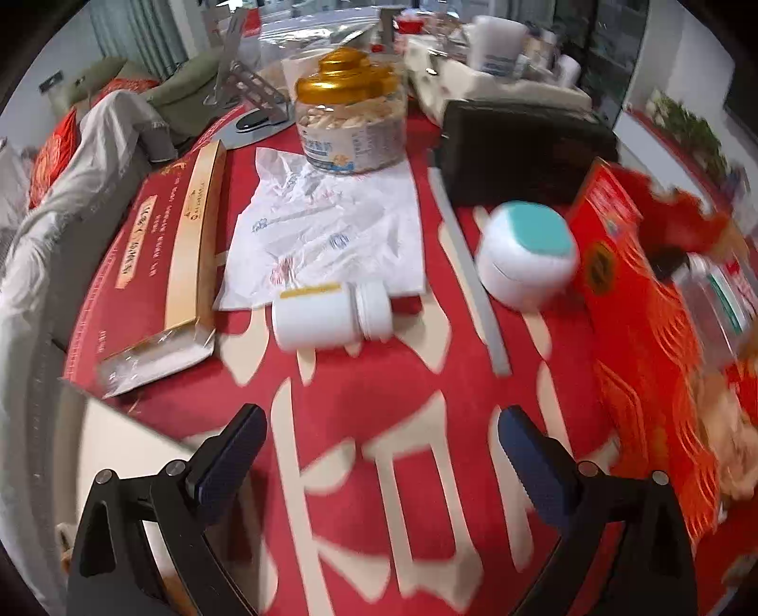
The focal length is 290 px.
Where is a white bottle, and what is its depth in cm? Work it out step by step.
Pixel: (340, 313)
Endpoints: (273, 324), (390, 307)
Size in the image = √((390 - 273)² + (324 - 307)²) = 118 px
True size ≈ 6.2 cm
Depth = focal length × true size / size in the image = 290 × 6.2 / 118 = 15.2 cm
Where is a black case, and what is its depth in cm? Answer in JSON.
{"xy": [498, 152], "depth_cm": 15.9}
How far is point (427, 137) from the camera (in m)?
0.267
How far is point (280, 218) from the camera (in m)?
0.209
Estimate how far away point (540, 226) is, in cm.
14.1
